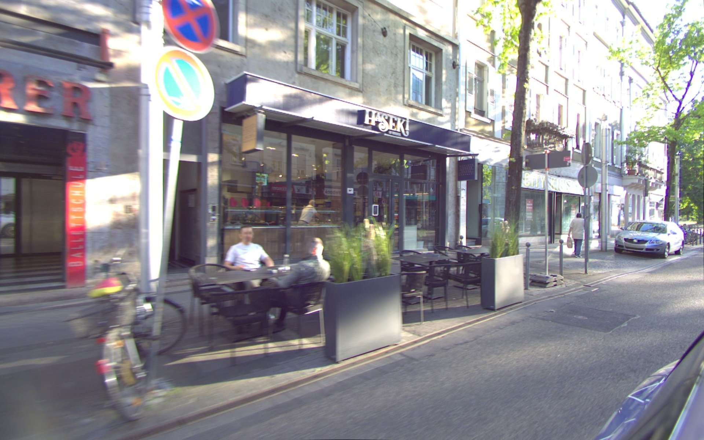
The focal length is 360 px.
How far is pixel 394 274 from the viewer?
8754mm

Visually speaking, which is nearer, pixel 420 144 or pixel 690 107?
pixel 420 144

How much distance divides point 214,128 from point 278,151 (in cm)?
314

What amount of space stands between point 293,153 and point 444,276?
19.4ft

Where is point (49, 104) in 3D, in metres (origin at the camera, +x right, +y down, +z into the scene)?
(-5.08, -1.83, 6.21)

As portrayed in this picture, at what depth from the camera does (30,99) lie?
6.01 metres

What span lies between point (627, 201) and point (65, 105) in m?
34.2

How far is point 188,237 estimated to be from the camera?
925cm

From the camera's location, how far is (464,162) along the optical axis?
42.1 feet

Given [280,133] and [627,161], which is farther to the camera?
[627,161]

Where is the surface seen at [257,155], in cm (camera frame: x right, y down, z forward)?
(-291, -189, 1186)

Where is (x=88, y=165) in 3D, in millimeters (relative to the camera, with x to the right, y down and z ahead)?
(-4685, -867, 6579)

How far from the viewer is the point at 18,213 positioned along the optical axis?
1033cm

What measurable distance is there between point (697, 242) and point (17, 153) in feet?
102

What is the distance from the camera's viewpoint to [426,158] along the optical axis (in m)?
14.2

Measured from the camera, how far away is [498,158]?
50.8 feet

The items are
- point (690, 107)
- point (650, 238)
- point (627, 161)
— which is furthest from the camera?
point (627, 161)

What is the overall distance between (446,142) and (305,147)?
178 inches

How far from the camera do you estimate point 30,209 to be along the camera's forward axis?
1048 centimetres

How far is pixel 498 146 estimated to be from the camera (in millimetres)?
15494

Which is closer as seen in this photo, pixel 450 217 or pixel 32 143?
pixel 32 143

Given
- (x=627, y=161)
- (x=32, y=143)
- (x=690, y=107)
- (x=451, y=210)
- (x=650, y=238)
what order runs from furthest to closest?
1. (x=627, y=161)
2. (x=690, y=107)
3. (x=650, y=238)
4. (x=451, y=210)
5. (x=32, y=143)

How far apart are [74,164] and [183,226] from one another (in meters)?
3.37
